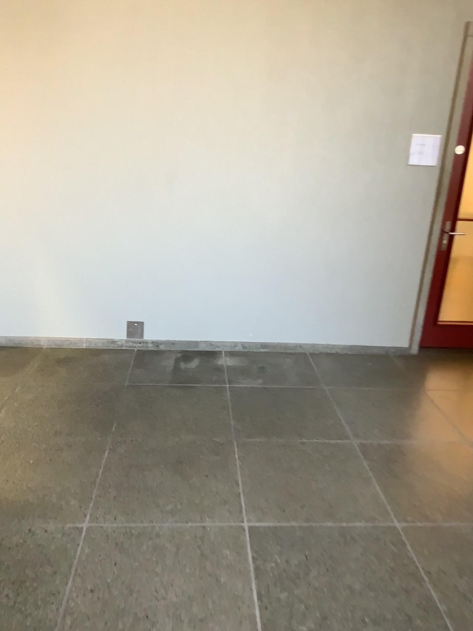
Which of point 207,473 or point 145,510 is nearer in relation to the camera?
point 145,510

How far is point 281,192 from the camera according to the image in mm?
3877

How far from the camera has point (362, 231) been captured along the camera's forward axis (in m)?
4.02

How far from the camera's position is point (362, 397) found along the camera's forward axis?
354 centimetres

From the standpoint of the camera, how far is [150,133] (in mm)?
3674

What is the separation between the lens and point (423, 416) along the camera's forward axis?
3299 mm

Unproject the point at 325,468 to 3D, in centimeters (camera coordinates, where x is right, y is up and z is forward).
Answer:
(47, -83, 273)

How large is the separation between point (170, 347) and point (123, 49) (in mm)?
2159

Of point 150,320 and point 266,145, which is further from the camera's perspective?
point 150,320

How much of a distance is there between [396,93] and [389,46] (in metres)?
0.31

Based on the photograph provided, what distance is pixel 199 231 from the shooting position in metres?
3.92

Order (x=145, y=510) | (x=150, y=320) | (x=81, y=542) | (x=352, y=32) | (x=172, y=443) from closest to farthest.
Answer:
(x=81, y=542), (x=145, y=510), (x=172, y=443), (x=352, y=32), (x=150, y=320)

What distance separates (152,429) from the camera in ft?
9.84

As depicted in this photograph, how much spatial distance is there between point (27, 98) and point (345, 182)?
90.8 inches

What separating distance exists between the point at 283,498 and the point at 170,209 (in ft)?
7.37

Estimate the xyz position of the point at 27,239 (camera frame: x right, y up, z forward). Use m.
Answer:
(-1.53, 0.51, 3.84)

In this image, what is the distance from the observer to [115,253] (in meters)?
3.92

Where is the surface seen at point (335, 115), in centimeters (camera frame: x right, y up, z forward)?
(71, 138, 373)

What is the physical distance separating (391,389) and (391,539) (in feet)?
5.05

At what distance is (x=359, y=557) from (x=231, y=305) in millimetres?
2302

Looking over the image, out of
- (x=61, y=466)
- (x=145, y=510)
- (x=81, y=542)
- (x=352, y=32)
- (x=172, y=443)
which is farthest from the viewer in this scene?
(x=352, y=32)

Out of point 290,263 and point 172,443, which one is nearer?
point 172,443

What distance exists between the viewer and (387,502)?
2486 millimetres
